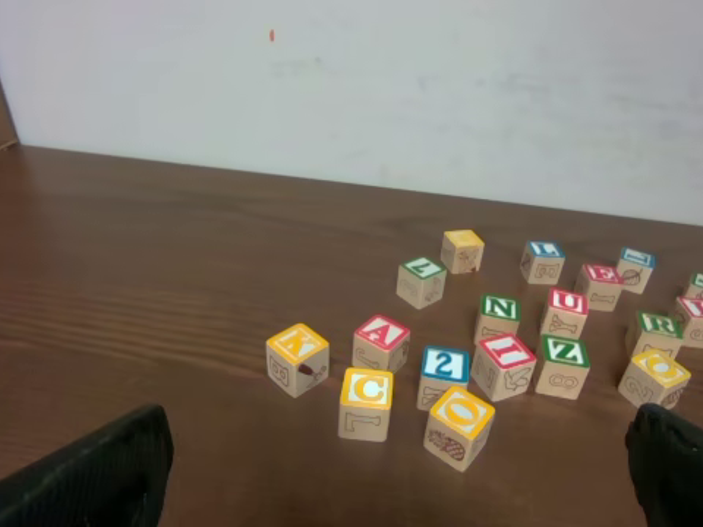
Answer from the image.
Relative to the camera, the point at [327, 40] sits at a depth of 54.3 cm.
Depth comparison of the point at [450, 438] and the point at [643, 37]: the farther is the point at [643, 37].
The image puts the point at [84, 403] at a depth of 30.5 cm.
